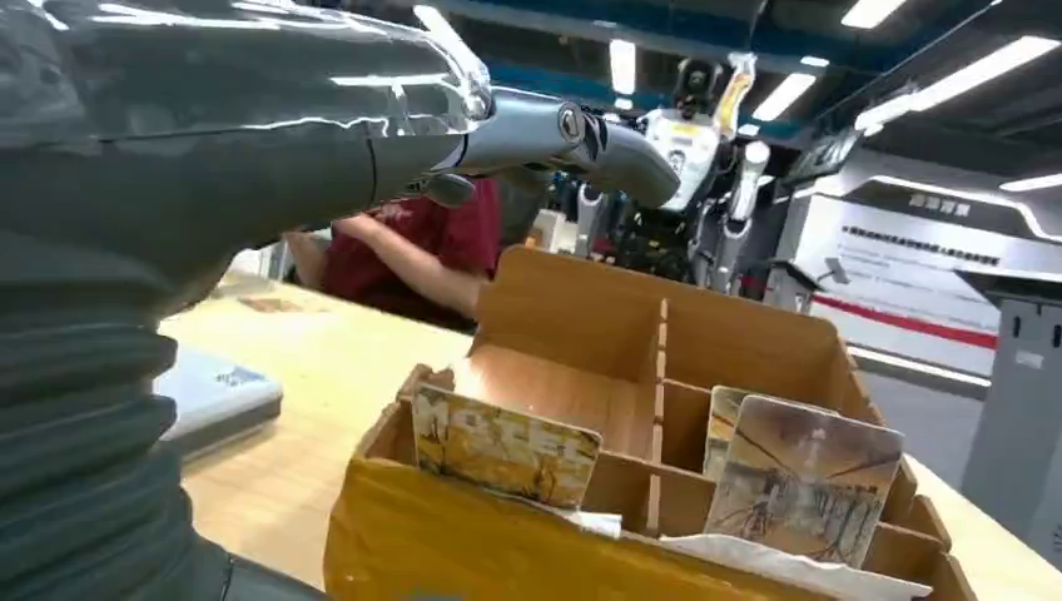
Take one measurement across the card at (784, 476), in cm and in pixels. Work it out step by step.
Real size ≈ 5.2 cm
Edges: (726, 460), (883, 504)
Apparent size = √((883 - 726)² + (504 - 460)²) = 163 px
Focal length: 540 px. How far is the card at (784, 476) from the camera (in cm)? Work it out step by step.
Depth = focal length · real size / apparent size = 540 · 5.2 / 163 = 17.2 cm
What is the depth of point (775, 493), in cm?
18.3
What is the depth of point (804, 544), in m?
0.183
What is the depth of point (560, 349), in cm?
31.0
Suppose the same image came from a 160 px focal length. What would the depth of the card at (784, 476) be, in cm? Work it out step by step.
Depth = focal length · real size / apparent size = 160 · 5.2 / 163 = 5.1 cm
